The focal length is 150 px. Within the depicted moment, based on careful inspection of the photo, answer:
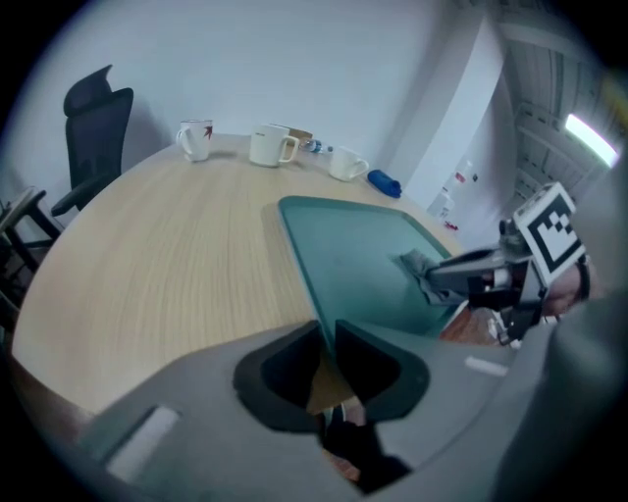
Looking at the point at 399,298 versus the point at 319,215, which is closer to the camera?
the point at 399,298

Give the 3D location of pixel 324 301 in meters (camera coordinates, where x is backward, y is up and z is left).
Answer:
(-0.124, -0.046, -0.006)

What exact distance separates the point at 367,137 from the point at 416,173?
0.423 m

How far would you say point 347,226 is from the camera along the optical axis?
0.741 feet

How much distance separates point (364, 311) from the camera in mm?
130

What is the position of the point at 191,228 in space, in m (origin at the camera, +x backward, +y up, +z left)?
(-0.132, 0.022, 0.136)

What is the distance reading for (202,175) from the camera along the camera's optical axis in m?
0.219

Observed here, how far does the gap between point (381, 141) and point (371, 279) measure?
3.784 ft

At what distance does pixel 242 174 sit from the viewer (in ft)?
0.865

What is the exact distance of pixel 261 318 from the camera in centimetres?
9.8

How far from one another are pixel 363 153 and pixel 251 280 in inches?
44.89

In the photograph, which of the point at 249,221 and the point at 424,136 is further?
the point at 424,136

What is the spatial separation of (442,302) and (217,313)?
0.238m

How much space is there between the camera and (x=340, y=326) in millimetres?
100

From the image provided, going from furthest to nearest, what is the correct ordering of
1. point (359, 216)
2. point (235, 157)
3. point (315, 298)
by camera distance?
point (235, 157)
point (359, 216)
point (315, 298)

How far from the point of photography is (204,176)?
21.8cm

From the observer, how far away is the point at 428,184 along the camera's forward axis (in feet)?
3.181

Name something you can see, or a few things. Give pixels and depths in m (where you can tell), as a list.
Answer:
- black chair (93, 128)
- wooden table (148, 256)
- teal tray (343, 246): 0.187 m
- grey cloth (417, 264): 0.183 m
